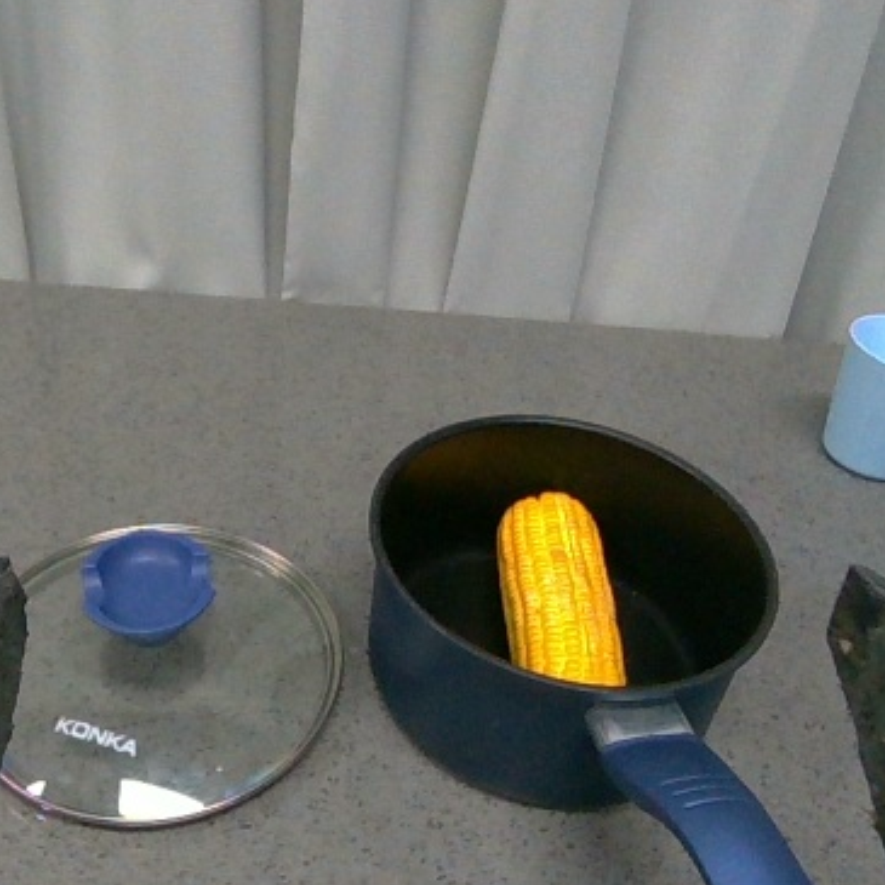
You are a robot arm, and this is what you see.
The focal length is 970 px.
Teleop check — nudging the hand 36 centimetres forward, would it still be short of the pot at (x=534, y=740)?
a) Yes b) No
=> b
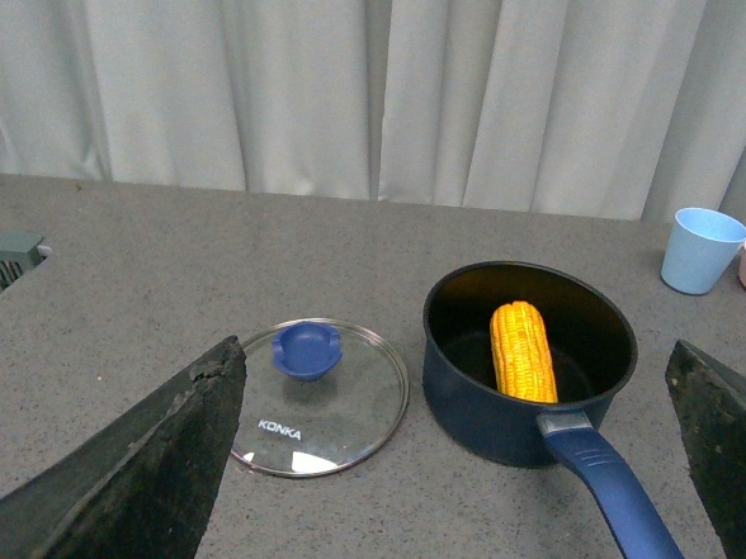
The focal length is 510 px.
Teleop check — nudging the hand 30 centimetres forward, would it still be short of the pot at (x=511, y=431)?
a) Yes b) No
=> b
